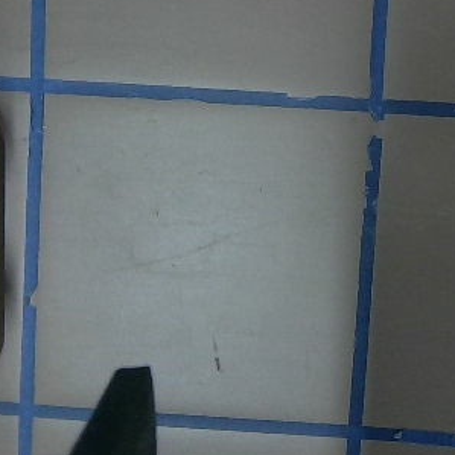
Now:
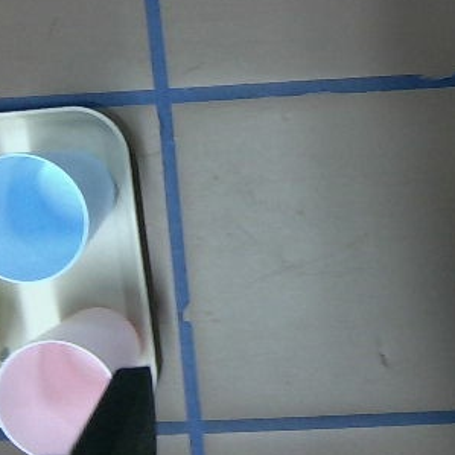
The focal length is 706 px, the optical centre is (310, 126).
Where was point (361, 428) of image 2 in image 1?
[190, 429]
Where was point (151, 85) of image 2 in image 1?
[27, 74]
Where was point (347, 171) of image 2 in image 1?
[205, 177]
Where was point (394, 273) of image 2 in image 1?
[239, 281]
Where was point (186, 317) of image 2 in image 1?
[32, 301]
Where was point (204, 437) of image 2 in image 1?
[34, 421]
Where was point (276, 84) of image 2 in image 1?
[147, 86]
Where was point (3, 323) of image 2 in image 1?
out of view
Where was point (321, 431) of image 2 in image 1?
hidden
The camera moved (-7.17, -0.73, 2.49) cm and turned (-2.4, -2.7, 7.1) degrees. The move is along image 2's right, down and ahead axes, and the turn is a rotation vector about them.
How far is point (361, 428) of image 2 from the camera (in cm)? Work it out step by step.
Match in image 1: (190, 429)
Lens distortion: small
With the camera's turn undone = (190, 429) rotated by (2.4, 2.7, -7.1) degrees = (261, 403)
Parallax in x = 261 - 361 = -100 px
Pixels from centre = 261 - 310 = -49 px
Depth = (focal length * move right - pixels from centre * move ahead) / parallax = (706 * (-7.17) - (-49) * 2.49) / (-100) = (-5062.02 - (-122.01)) / (-100) = -4940.01 / (-100) = 49.4 cm
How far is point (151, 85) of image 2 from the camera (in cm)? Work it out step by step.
Match in image 1: (27, 74)
Lens distortion: small
With the camera's turn undone = (27, 74) rotated by (2.4, 2.7, -7.1) degrees = (58, 78)
Parallax in x = 58 - 151 = -93 px
Pixels from centre = 58 - 310 = -252 px
Depth = (focal length * move right - pixels from centre * move ahead) / parallax = (706 * (-7.17) - (-252) * 2.49) / (-93) = (-5062.02 - (-627.48)) / (-93) = -4434.54 / (-93) = 47.7 cm
